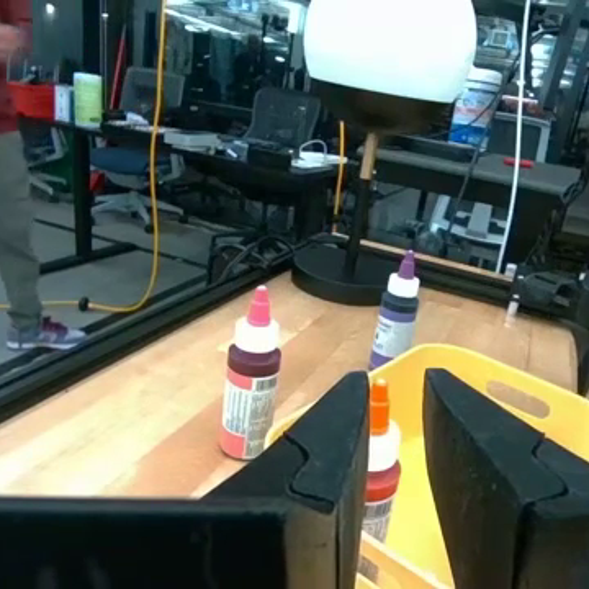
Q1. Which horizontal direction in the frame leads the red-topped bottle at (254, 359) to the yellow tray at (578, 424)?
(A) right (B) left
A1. A

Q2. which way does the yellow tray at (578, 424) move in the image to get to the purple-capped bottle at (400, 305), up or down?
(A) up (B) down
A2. A

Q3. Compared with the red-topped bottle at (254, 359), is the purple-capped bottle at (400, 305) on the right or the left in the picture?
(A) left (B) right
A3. B

